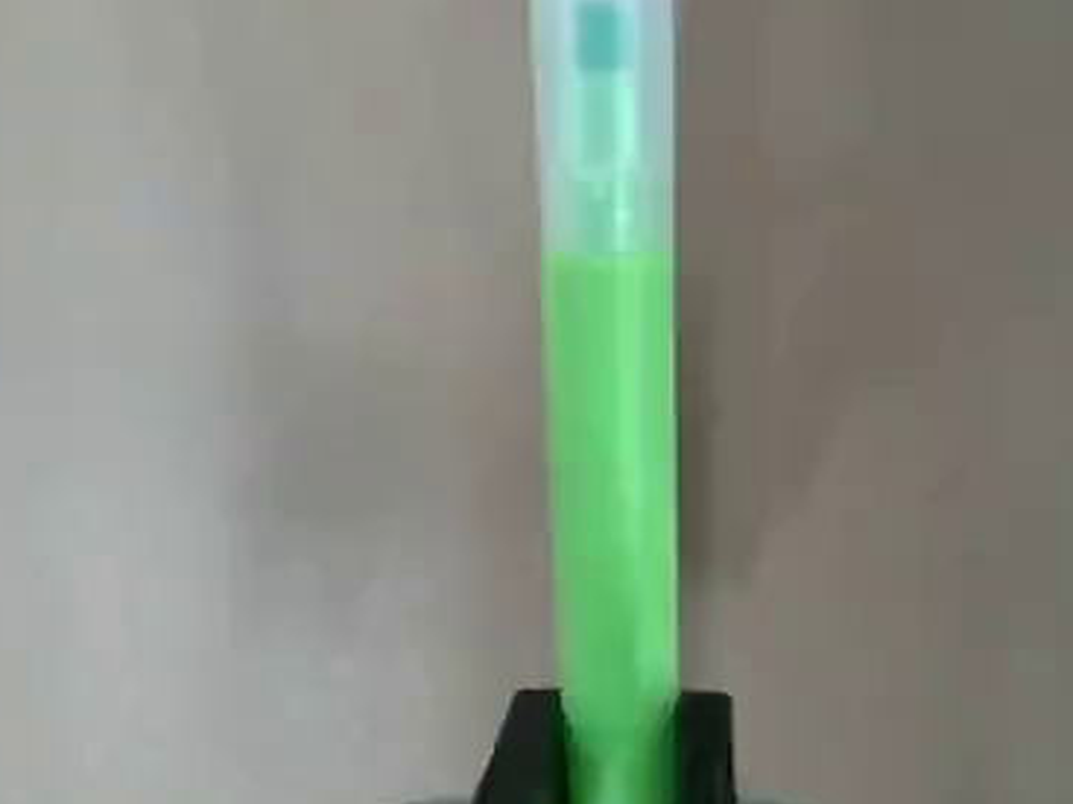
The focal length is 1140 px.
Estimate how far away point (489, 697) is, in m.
0.21
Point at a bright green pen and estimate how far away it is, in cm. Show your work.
Pixel: (606, 428)
Opposite edges: (548, 428), (676, 427)
Size in pixels = sqrt((676 - 548)**2 + (428 - 427)**2) = 128 px
Actual size ~ 1.5 cm
Distance from the camera = focal length * actual size / size in pixels = 1140 * 1.5 / 128 = 13.4 cm
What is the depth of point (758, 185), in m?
0.20
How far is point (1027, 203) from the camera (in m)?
0.20
